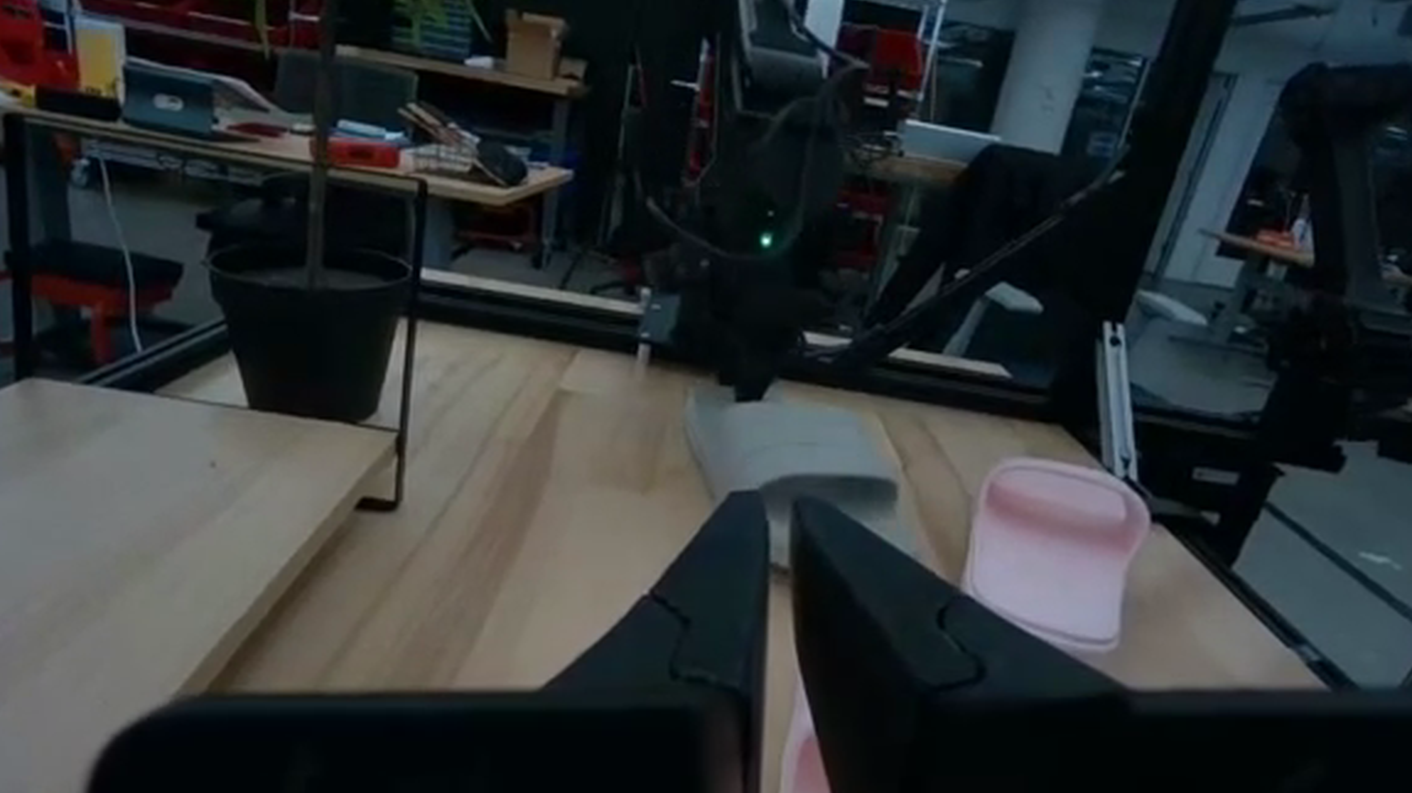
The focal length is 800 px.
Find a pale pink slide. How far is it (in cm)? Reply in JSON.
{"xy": [1062, 519], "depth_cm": 52.8}
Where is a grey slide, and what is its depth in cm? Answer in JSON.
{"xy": [784, 450], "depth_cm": 50.2}
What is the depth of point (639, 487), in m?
0.53
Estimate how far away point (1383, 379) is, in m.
0.76
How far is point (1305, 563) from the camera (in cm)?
255.7
